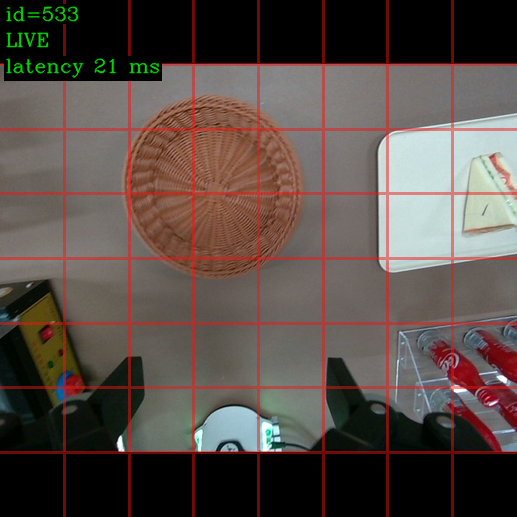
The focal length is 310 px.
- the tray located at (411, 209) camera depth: 0.594m
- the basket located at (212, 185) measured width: 0.286m
